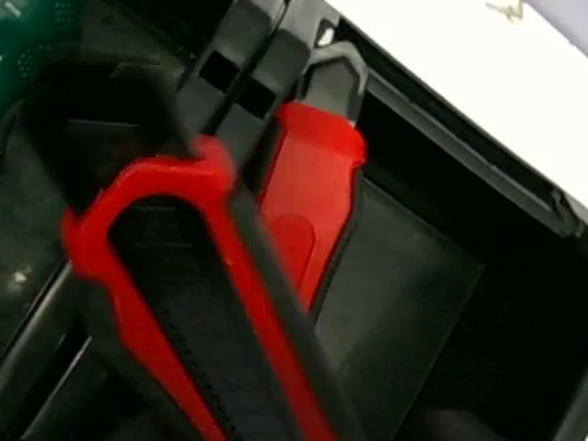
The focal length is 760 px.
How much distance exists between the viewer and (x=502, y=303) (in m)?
0.237

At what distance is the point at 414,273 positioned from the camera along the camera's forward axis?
0.253 m

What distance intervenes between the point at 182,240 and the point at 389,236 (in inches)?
5.40

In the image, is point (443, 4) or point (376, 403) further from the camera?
point (443, 4)

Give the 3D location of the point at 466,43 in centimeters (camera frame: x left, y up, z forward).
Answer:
(-6.2, 6.3, 27.9)

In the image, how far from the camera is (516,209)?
0.731ft

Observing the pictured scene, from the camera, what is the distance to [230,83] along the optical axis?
0.545 feet

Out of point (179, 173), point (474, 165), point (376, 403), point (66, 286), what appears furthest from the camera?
point (376, 403)

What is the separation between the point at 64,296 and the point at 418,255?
0.137 m

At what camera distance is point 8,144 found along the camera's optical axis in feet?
0.719

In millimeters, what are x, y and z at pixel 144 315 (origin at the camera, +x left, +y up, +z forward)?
(25, -16, 125)

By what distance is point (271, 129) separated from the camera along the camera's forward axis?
170mm

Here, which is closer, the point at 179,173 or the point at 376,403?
the point at 179,173

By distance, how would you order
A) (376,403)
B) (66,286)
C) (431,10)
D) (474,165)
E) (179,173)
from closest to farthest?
1. (179,173)
2. (66,286)
3. (474,165)
4. (376,403)
5. (431,10)

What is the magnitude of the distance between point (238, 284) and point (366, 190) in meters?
0.132

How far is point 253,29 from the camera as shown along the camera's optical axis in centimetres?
16.9

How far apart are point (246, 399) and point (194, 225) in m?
0.031

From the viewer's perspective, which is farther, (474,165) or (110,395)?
(474,165)

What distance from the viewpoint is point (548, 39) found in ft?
0.959

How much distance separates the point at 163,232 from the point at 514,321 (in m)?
0.138

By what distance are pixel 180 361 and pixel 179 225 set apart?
23 millimetres

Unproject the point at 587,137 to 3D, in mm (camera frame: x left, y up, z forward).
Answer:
(-113, 32, 293)

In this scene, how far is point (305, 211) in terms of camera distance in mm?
168
